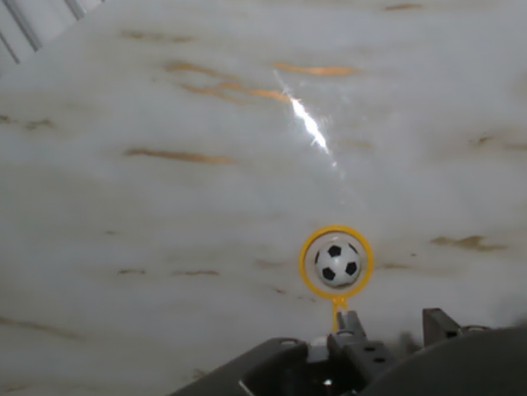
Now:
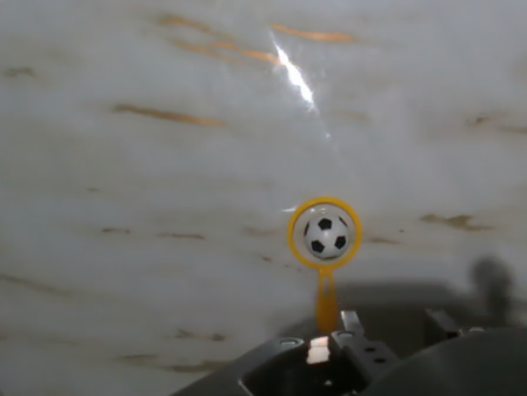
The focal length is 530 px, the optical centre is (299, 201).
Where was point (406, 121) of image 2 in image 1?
[409, 147]
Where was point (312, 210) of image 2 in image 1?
[322, 238]
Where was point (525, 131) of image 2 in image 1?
out of view
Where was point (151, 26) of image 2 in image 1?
[159, 74]
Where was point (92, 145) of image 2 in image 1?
[107, 189]
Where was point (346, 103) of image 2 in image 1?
[349, 132]
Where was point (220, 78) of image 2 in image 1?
[227, 117]
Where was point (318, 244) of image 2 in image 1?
[329, 272]
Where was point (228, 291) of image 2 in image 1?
[244, 326]
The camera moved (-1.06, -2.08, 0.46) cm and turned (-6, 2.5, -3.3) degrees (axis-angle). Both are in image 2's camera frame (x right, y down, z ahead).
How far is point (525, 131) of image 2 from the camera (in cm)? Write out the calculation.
Same point in image 1: out of view, so can't triangulate
Depth ~ 42.0 cm
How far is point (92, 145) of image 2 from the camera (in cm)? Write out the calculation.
Same point in image 1: (107, 189)
Lens distortion: small
Corrected for the turn = (107, 189) rotated by (6, -2.5, 3.3) degrees = (81, 120)
Disparity in y = 120 - 145 = -25 px
Pixels from centre = 120 - 201 = -81 px
Depth = (focal length * move down - pixels from centre * move ahead) / disparity = (530 * (-2.08) - (-81) * 0.46) / (-25) = (-1102.4 - (-37.26)) / (-25) = -1065.14 / (-25) = 42.6 cm
